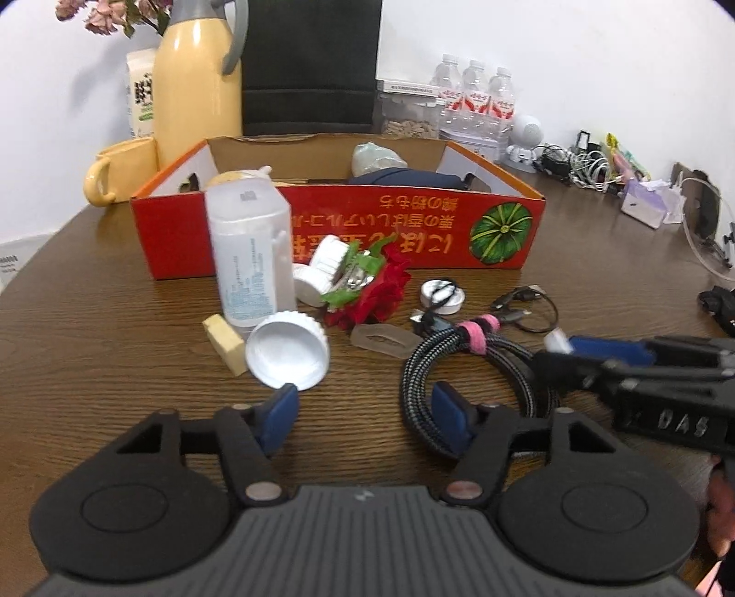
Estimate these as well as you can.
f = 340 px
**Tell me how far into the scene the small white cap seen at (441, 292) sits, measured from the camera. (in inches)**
Around 9.3 in.

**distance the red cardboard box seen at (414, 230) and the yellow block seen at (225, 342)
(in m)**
Around 0.156 m.

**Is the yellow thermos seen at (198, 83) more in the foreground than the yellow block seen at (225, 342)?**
No.

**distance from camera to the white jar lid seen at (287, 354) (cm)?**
Around 16.5 cm.

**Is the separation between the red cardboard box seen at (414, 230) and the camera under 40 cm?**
Yes.

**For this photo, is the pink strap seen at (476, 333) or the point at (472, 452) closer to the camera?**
The point at (472, 452).

